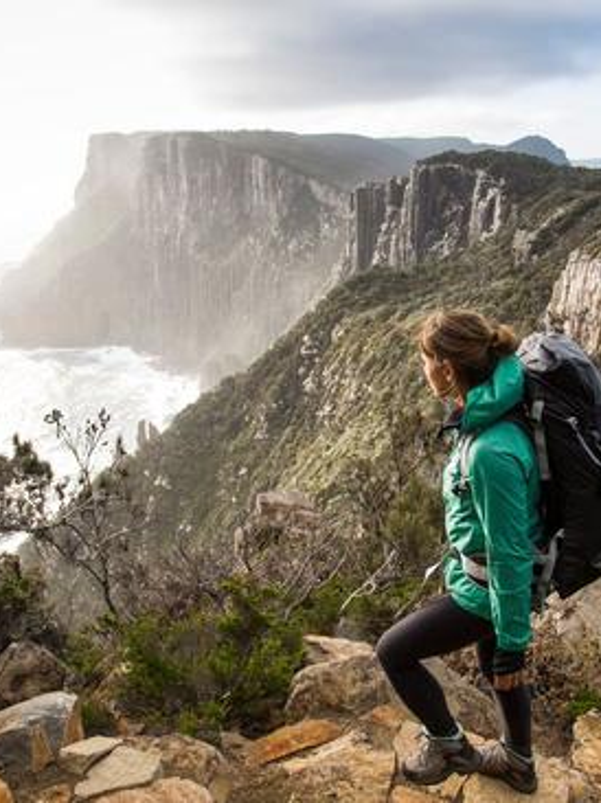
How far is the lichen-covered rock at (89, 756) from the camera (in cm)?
397.6
